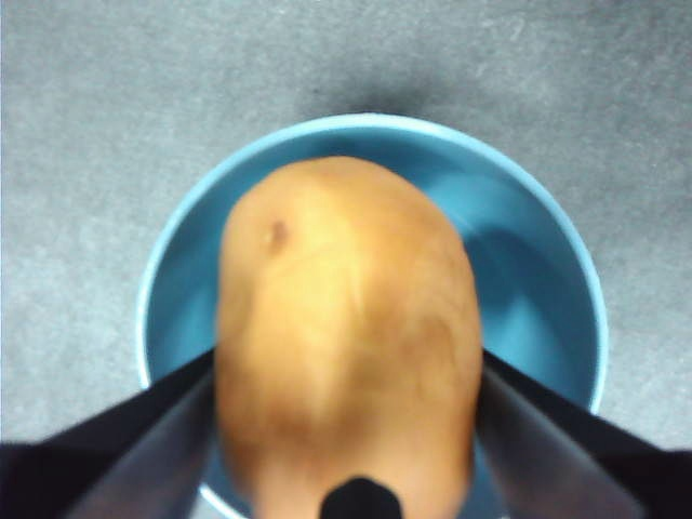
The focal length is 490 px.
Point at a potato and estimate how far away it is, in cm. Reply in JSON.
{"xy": [349, 323], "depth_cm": 8.1}
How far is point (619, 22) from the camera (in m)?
0.159
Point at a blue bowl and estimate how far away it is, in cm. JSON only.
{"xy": [536, 280], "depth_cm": 13.8}
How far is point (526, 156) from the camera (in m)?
0.168
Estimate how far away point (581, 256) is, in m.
0.117
